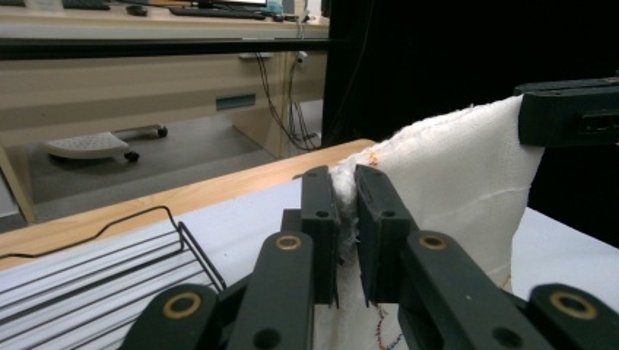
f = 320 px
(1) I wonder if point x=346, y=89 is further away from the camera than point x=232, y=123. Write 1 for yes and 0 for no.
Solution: 0
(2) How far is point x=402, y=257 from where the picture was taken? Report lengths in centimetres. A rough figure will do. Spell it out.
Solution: seven centimetres
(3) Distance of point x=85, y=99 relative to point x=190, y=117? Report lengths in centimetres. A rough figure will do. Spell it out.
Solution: forty centimetres
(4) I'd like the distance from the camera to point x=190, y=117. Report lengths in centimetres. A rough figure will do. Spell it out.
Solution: one hundred forty-five centimetres
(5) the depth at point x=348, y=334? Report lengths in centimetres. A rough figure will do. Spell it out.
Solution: ten centimetres
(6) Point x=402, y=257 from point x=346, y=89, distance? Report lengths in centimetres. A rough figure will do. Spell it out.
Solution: one hundred forty-nine centimetres
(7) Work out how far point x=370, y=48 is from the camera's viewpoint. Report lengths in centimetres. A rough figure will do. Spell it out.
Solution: one hundred forty-two centimetres
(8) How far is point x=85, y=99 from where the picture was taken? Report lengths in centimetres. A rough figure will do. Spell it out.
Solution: one hundred seventeen centimetres
